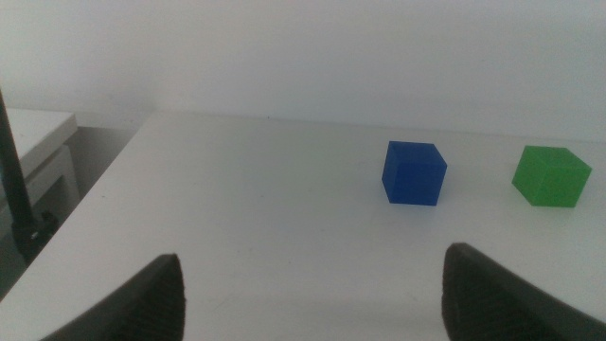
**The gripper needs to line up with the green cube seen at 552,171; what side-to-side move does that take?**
26.0 centimeters to the right, more or less.

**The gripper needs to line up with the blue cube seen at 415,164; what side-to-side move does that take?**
11.1 centimeters to the right, more or less.

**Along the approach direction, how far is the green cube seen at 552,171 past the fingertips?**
Around 31.8 centimeters forward.

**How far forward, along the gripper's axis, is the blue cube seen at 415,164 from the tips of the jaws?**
The blue cube seen at 415,164: 30.8 centimeters.

